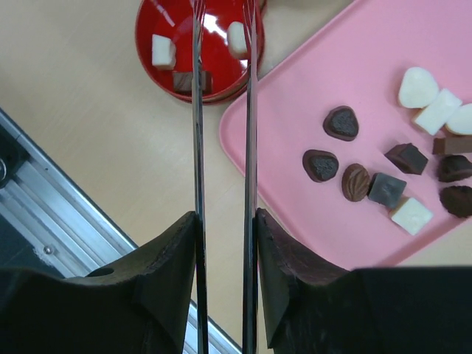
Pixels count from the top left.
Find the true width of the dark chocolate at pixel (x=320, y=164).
0.032 m
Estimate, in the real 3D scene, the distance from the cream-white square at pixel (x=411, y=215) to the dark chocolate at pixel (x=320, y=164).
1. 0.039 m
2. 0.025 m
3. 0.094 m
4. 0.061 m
3. 0.094 m
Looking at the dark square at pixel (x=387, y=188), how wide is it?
0.028 m
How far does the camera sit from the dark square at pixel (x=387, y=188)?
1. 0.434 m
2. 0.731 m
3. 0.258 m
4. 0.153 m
3. 0.258 m
